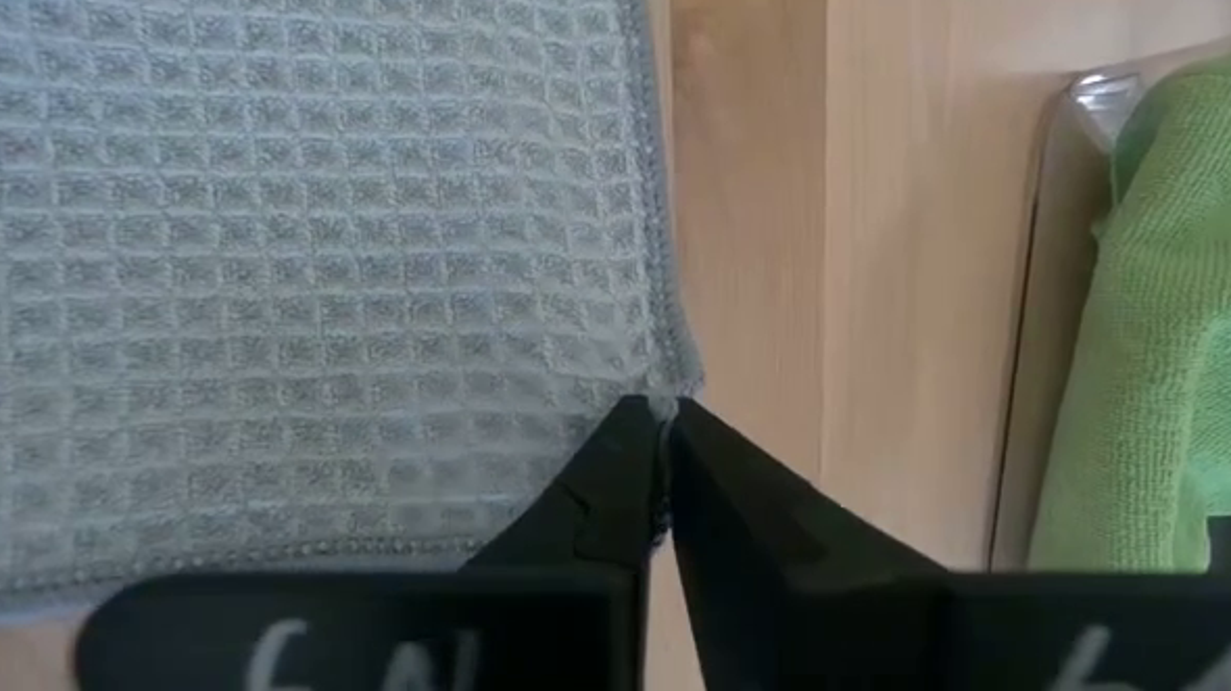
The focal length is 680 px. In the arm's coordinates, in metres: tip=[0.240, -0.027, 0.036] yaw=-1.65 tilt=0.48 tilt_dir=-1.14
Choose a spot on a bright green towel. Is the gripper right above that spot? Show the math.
Bright green towel: pixel (1161, 462)
Where the gripper would land: (562, 366)
Gap right in the image ≈ 0.179 m
Gap up in the image ≈ -0.038 m
Image right, in the arm's axes = (cos(yaw), sin(yaw)) = (cos(-1.65), sin(-1.65)) = (-0.079, -0.997)
Image up, in the arm's axes = (-sin(yaw), cos(yaw)) = (0.997, -0.079)
Move = gap right · image right + gap up · image up = 0.179 · (-0.079, -0.997) + (-0.038) · (0.997, -0.079) = (-0.052, -0.175) m
New position = tip + move = (0.240, -0.027) + (-0.052, -0.175) = (0.188, -0.202) m
Length of the move = √((-0.052)² + (-0.175)²) = 0.183 m
Lined up (within 0.02 m)? 0.183 ≥ 0.02, so no
